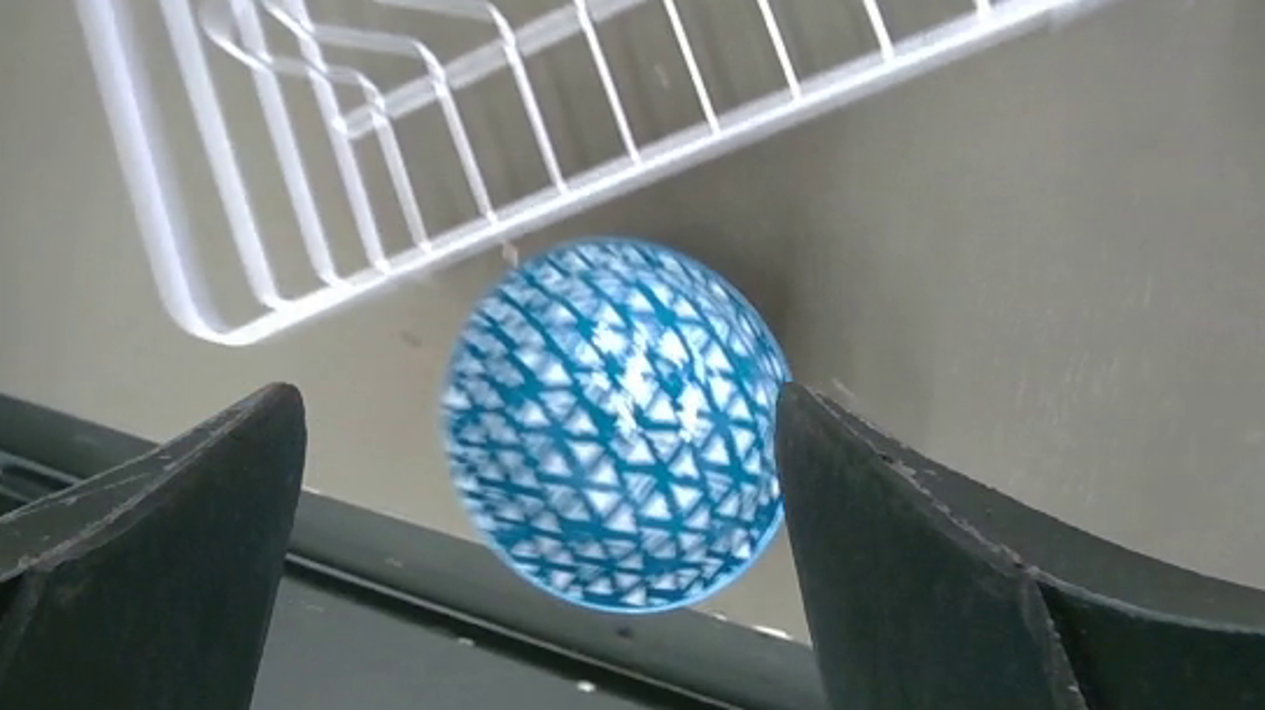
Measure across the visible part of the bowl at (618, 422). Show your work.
Real size ≈ 11.3 cm
Opposite edges: (607, 610), (619, 238)
Size in the image = √((619 − 607)² + (610 − 238)²) = 372 px
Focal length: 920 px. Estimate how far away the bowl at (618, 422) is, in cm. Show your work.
Depth = focal length × real size / size in the image = 920 × 11.3 / 372 = 27.9 cm
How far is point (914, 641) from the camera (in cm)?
9.2
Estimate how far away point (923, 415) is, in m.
0.311
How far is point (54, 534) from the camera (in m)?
0.085
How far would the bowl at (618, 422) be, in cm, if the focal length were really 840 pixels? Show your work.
Depth = focal length × real size / size in the image = 840 × 11.3 / 372 = 25.5 cm
